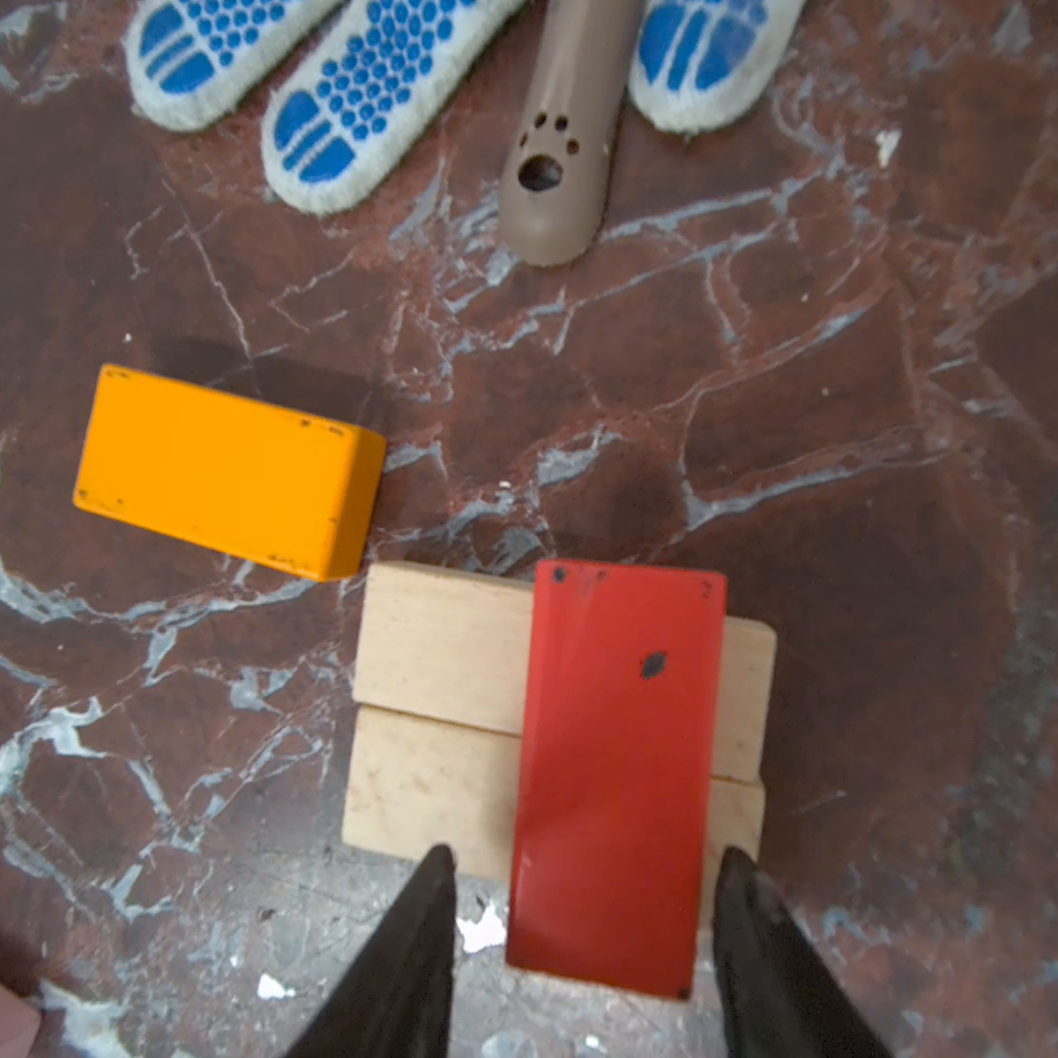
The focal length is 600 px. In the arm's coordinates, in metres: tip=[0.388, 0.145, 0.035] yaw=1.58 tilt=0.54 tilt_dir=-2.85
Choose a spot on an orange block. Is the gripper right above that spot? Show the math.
Orange block: at (227, 468)
Where the gripper would land: (573, 875)
Offset right in the picture ~ -0.070 m
Offset up in the picture ~ 0.064 m
Picture right, in the arm's axes = (cos(yaw), sin(yaw)) = (cos(1.58), sin(1.58)) = (-0.009, 1.000)
Picture up, in the arm's axes = (-sin(yaw), cos(yaw)) = (-1.000, -0.009)
Move = offset right * picture right + offset up * picture up = -0.070 * (-0.009, 1.000) + 0.064 * (-1.000, -0.009) = (-0.063, -0.071) m
Target = tip + move = (0.388, 0.145) + (-0.063, -0.071) = (0.325, 0.074) m
Distance to move = sqrt((-0.063)**2 + (-0.071)**2) = 0.095 m
Lined up (within 0.02 m)? 0.095 >= 0.02, so no
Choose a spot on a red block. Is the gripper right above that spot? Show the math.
Red block: at (614, 778)
Where the gripper would land: (573, 875)
Offset right in the picture ~ 0.007 m
Offset up in the picture ~ 0.016 m
Picture right, in the arm's axes = (cos(yaw), sin(yaw)) = (cos(1.58), sin(1.58)) = (-0.009, 1.000)
Picture up, in the arm's axes = (-sin(yaw), cos(yaw)) = (-1.000, -0.009)
Move = offset right * picture right + offset up * picture up = 0.007 * (-0.009, 1.000) + 0.016 * (-1.000, -0.009) = (-0.016, 0.007) m
Target = tip + move = (0.388, 0.145) + (-0.016, 0.007) = (0.372, 0.152) m
Distance to move = sqrt((-0.016)**2 + 0.007**2) = 0.017 m
Lined up (within 0.02 m)? 0.017 < 0.02, so yes
